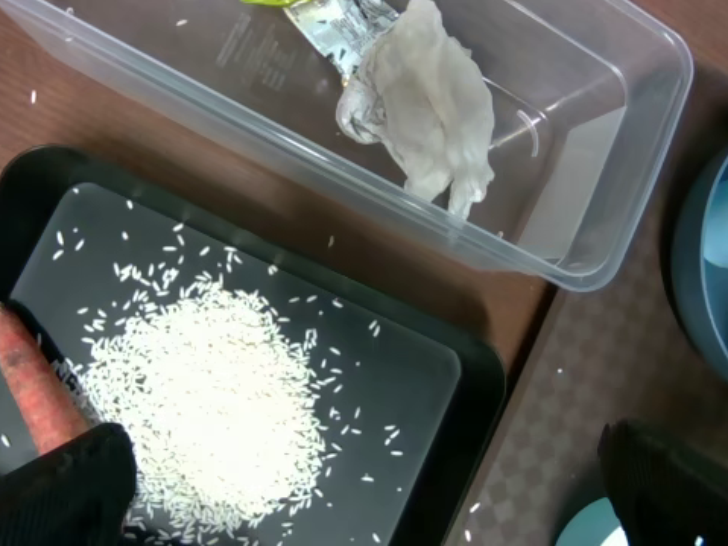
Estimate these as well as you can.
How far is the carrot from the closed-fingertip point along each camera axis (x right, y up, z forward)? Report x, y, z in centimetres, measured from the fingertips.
(-15.2, -3.8, 14.7)
